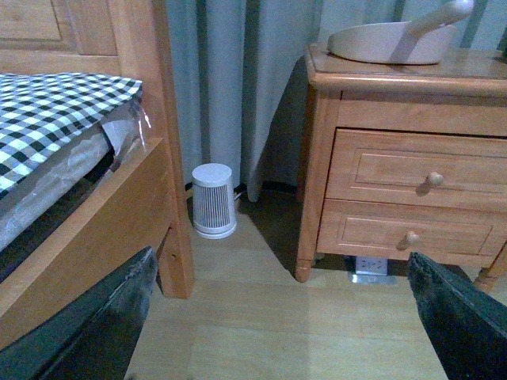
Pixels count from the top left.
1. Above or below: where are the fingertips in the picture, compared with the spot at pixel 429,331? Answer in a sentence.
In the picture, the fingertips are above the spot at pixel 429,331.
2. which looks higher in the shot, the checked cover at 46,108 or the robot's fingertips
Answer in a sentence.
The checked cover at 46,108 is higher in the shot.
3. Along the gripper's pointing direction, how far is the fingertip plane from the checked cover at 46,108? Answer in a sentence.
Counting only the direction the gripper points, the checked cover at 46,108 is ahead of the jaw tips by 23.8 centimeters.
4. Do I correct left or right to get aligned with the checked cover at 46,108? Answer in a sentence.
Aligning the TCP with the checked cover at 46,108 requires a shift to the left.
